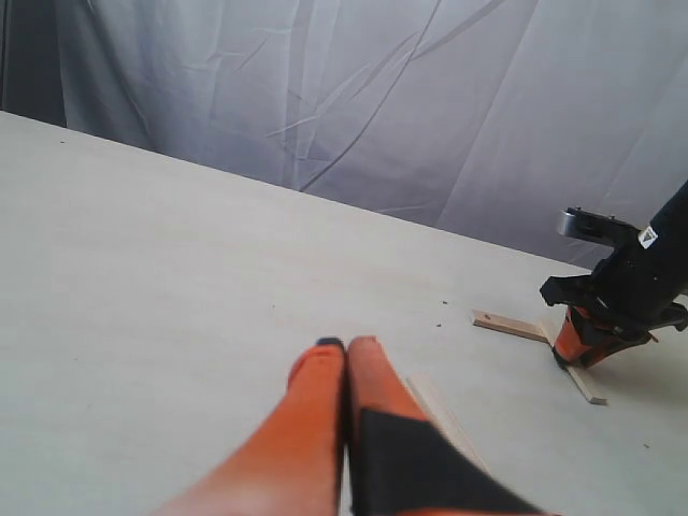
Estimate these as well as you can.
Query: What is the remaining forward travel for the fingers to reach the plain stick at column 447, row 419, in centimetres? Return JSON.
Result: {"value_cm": 24}
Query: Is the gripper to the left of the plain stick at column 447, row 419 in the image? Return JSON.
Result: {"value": true}
